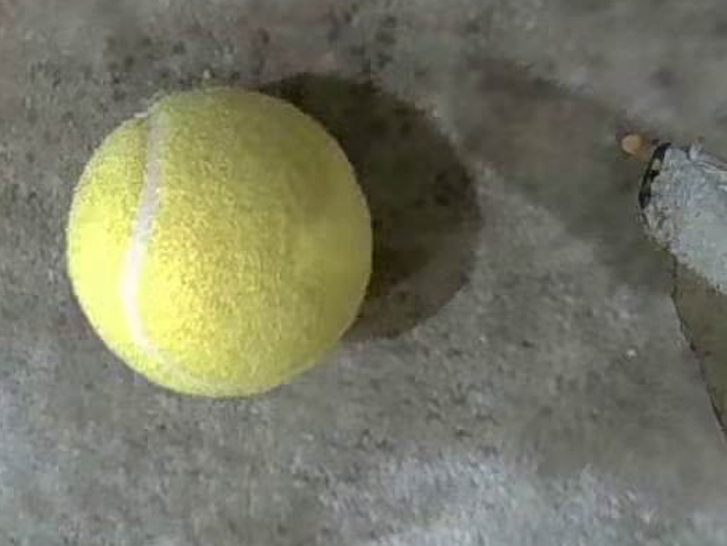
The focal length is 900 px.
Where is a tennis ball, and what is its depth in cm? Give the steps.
Location: (219, 241)
Endpoints: (136, 116), (305, 370)
Apparent size = √((305 − 136)² + (370 − 116)²) = 305 px
Real size ≈ 6.2 cm
Distance = focal length × real size ÷ apparent size = 900 × 6.2 ÷ 305 = 18.3 cm
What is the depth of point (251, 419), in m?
0.242
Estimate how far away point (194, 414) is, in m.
0.250
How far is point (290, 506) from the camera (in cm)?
24.5
